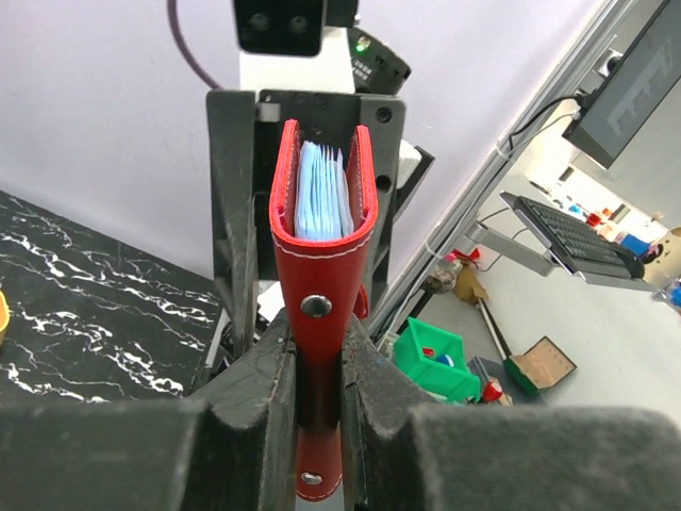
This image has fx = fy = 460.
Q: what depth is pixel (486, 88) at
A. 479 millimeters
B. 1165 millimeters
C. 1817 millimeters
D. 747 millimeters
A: D. 747 millimeters
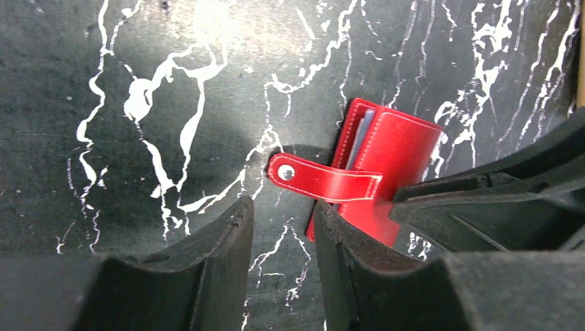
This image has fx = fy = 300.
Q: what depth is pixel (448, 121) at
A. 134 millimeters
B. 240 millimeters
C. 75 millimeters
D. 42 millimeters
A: B. 240 millimeters
